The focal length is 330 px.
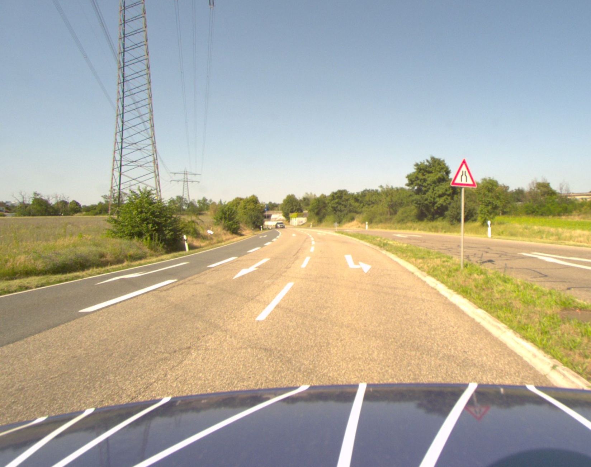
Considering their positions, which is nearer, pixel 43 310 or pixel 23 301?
pixel 43 310

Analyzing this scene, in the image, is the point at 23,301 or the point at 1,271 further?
the point at 1,271

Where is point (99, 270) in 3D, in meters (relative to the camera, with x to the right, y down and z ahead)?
(-7.82, 1.52, 15.78)

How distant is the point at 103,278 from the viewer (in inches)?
496

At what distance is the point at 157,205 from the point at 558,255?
2255 cm

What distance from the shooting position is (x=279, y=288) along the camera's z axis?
8557mm

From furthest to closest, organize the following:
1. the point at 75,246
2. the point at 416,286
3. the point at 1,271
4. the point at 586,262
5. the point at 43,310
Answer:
the point at 75,246 → the point at 1,271 → the point at 586,262 → the point at 43,310 → the point at 416,286

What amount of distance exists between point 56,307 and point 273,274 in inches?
203

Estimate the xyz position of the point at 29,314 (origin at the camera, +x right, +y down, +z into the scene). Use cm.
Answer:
(-513, 159, 792)

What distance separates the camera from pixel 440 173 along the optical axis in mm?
36196

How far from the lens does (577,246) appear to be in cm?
1311

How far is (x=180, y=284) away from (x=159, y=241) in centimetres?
1500

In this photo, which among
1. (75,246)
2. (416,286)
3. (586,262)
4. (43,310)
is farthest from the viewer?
(75,246)

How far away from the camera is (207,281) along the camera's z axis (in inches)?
414

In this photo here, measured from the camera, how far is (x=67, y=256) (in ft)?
51.0

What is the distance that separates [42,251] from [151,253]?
5247mm

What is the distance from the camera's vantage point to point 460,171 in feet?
25.0

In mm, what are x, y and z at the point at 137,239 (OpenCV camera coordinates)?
(-9165, 275, 22427)

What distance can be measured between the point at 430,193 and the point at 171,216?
27.1m

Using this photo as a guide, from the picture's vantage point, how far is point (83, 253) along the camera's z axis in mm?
16445

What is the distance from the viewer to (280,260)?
14715 millimetres

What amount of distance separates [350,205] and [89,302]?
68799 millimetres

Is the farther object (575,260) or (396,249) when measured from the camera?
(396,249)
